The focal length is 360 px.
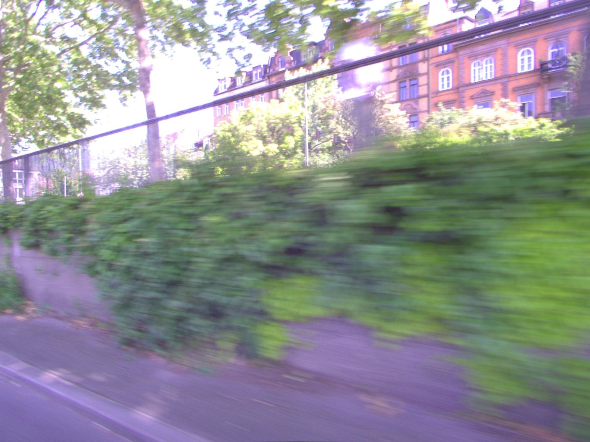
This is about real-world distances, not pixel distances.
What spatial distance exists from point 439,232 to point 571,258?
2.45ft

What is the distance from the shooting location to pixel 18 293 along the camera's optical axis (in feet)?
19.9

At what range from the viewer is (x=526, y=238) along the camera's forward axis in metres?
2.31

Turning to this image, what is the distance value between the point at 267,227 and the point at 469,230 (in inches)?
61.1

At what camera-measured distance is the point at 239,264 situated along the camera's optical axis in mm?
3148

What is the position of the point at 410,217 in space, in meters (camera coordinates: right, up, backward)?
(0.83, 0.03, -2.59)

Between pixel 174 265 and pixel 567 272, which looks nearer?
pixel 567 272

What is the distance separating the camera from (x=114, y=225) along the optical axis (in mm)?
4114

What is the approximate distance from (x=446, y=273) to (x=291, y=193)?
143cm

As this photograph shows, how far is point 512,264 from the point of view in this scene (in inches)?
88.8

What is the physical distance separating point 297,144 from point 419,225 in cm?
149

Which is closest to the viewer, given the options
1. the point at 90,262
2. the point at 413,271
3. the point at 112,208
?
the point at 413,271

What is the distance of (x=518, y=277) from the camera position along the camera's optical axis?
88.0 inches

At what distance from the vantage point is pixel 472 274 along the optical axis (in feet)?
7.61

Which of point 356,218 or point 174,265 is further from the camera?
point 174,265

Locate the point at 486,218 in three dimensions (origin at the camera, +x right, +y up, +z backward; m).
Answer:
(1.19, 0.02, -2.25)

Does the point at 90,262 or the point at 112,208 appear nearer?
the point at 112,208

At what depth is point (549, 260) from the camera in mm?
2215

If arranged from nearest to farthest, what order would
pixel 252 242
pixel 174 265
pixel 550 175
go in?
1. pixel 550 175
2. pixel 252 242
3. pixel 174 265

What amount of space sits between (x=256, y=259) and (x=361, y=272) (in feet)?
3.04

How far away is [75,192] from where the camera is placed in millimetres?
5764

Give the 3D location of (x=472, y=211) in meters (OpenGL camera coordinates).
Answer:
(1.11, 0.06, -2.26)

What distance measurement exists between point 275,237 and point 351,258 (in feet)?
2.09
